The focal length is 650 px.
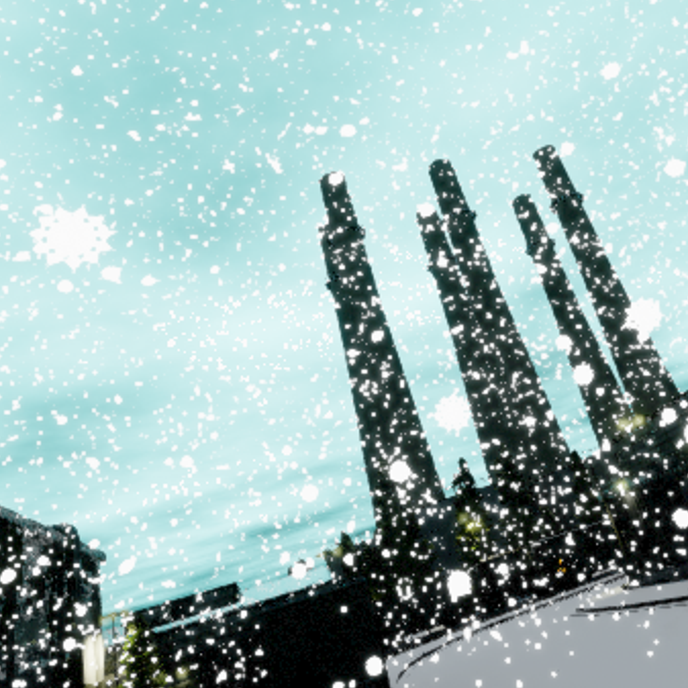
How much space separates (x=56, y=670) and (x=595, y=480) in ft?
139

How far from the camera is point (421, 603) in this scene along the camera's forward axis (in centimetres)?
6492

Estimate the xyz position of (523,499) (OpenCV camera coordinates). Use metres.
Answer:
(22.05, 18.02, 77.67)

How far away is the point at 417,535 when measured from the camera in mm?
81039

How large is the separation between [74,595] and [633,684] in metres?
50.8

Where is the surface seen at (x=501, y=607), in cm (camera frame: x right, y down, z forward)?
(1656, 2601, 6748)

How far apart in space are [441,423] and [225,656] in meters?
57.1

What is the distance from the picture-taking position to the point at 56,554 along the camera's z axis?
59.3 metres

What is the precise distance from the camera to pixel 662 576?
35.9 meters

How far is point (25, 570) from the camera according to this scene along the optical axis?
172 ft

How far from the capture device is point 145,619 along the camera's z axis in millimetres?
73173

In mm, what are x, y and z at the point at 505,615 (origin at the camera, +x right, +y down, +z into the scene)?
(14669, 23196, 58371)

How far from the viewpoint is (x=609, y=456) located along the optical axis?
39.0 meters

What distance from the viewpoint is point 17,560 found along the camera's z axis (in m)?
49.5

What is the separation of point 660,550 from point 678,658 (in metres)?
21.9

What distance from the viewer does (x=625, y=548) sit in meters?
39.5
